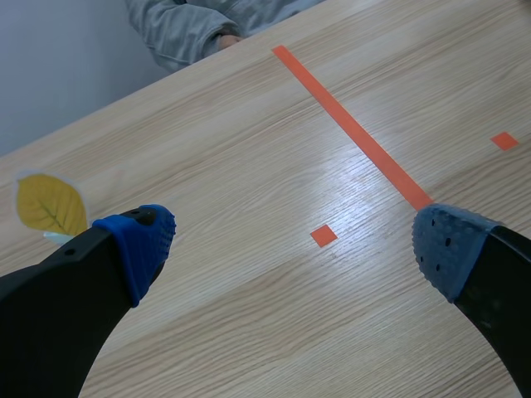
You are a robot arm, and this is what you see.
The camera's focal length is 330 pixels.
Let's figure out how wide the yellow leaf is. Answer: 6.9 centimetres wide.
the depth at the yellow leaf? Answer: The depth is 33.6 centimetres.
